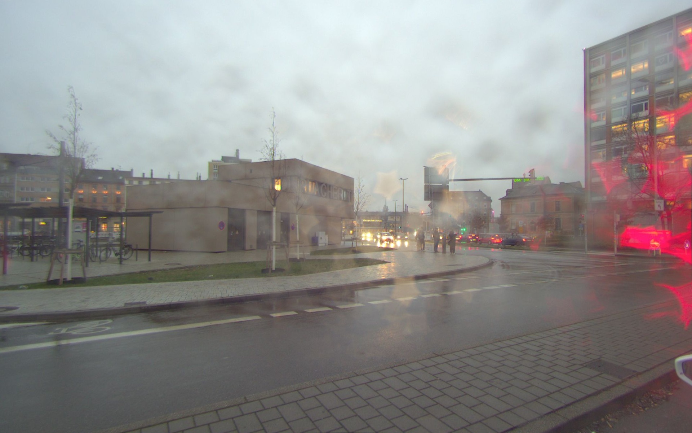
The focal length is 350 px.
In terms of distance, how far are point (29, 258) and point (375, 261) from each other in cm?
1702

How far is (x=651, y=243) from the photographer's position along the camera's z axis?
24.2 metres

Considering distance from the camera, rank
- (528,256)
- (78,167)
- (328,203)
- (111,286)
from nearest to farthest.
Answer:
(111,286) < (78,167) < (328,203) < (528,256)

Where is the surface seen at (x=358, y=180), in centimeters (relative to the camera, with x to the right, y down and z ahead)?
(76, -277, 2633)

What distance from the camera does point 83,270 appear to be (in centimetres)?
1382

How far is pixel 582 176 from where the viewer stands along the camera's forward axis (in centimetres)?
7319

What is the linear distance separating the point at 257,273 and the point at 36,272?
28.1 ft

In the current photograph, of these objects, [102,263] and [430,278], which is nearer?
[430,278]

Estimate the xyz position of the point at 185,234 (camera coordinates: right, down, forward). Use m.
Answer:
(-10.98, 1.01, 23.89)

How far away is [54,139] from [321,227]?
25.9 meters

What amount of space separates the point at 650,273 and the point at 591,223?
110ft

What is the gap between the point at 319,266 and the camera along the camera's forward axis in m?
14.4

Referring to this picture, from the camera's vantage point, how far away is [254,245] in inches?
1037

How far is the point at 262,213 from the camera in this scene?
27.7 meters

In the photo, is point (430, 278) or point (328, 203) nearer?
point (430, 278)

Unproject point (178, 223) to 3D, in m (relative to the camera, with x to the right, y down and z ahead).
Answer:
(-11.62, 0.29, 24.20)

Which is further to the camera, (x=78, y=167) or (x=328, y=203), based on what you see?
(x=328, y=203)

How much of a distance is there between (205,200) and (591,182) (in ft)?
251

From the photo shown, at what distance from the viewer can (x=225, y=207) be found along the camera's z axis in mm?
23667

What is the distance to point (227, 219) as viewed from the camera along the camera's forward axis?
24007mm

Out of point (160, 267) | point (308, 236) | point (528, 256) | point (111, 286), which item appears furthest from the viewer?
point (528, 256)

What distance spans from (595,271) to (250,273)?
2546 centimetres

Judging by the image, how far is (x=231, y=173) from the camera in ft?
112
